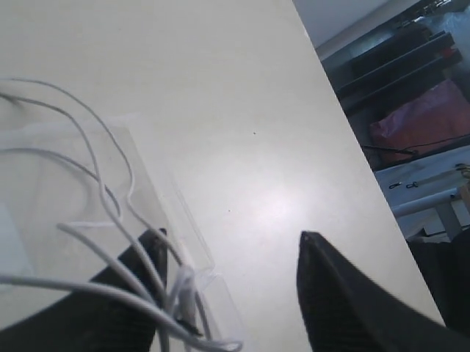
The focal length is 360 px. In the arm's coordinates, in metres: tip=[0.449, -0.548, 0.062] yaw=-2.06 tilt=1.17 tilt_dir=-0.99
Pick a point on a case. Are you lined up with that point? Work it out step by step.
Case: pixel (172, 213)
Where the gripper would land, going straight down: (111, 291)
Gap right in the image: about 0.029 m
Gap up in the image: about 0.047 m
Image right, in the arm's axes = (cos(yaw), sin(yaw)) = (cos(-2.06), sin(-2.06)) = (-0.470, -0.883)
Image up, in the arm's axes = (-sin(yaw), cos(yaw)) = (0.883, -0.470)
Move = gap right * image right + gap up * image up = 0.029 * (-0.470, -0.883) + 0.047 * (0.883, -0.470) = (0.028, -0.048) m
Target = tip + move = (0.449, -0.548) + (0.028, -0.048) = (0.477, -0.596) m
Length of the move = sqrt(0.028^2 + (-0.048)^2) = 0.056 m
Lined up (within 0.02 m)? 0.056 >= 0.02, so no
